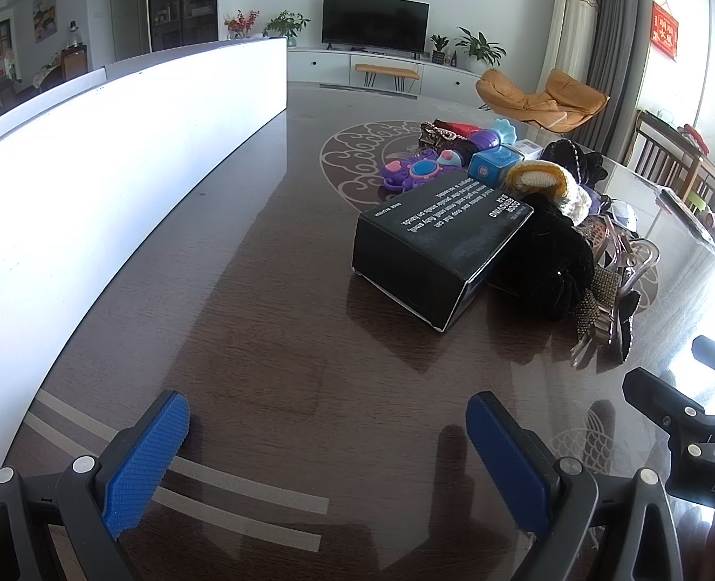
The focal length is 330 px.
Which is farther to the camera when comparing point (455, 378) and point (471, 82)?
point (471, 82)

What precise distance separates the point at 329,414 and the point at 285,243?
107mm

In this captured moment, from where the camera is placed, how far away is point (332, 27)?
217.4 cm

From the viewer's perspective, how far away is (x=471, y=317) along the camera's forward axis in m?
0.163

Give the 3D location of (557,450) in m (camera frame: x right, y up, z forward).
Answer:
(0.089, -0.068, 0.114)

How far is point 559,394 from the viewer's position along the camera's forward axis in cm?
13.4

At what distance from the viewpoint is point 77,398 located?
10.5 centimetres

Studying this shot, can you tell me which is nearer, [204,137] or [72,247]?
[72,247]

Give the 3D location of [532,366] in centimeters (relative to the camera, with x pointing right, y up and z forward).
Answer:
(8.7, -3.7, 14.5)

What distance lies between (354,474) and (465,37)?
3102mm

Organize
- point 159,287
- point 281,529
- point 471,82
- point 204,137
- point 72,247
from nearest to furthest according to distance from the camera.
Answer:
1. point 281,529
2. point 72,247
3. point 159,287
4. point 204,137
5. point 471,82

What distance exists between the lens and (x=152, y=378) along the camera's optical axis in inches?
4.75

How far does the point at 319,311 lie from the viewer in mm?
157

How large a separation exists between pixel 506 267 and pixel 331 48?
3000mm

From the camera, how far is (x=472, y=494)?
10.2cm

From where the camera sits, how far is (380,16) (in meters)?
2.064

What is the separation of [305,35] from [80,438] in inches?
124.73

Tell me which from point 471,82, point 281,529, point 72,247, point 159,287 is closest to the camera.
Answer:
point 281,529

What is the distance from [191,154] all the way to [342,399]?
21.0 cm

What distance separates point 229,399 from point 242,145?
0.268 m

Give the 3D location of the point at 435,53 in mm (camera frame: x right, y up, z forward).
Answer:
(713, 1992, 2240)

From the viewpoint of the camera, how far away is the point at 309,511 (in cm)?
9.4

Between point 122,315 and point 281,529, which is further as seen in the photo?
point 122,315
